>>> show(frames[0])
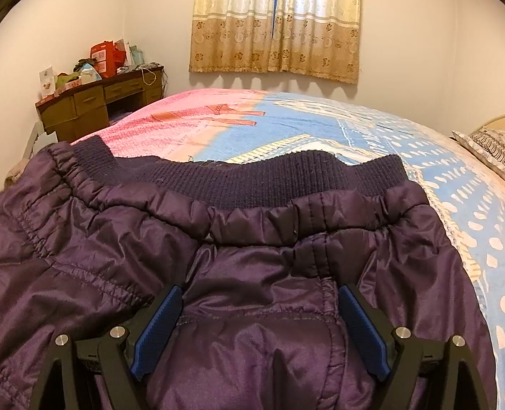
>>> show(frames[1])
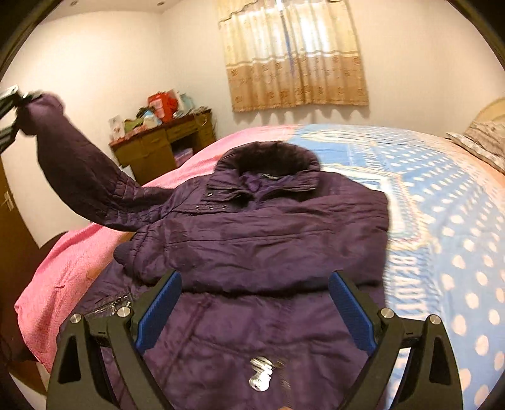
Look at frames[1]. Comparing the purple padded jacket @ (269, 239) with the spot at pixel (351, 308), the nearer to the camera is the spot at pixel (351, 308).
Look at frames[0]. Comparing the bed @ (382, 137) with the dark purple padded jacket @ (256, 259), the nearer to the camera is the dark purple padded jacket.
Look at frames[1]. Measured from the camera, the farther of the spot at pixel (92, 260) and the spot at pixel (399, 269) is the spot at pixel (92, 260).
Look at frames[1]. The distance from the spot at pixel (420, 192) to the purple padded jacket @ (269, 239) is 35 cm.
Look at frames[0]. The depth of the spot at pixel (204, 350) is 7 cm.
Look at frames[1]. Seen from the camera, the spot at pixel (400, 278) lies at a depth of 17 cm.
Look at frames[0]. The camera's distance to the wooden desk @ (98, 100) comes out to 105 cm.
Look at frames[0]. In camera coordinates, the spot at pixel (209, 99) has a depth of 68 cm.
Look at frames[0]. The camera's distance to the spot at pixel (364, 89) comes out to 143 cm.
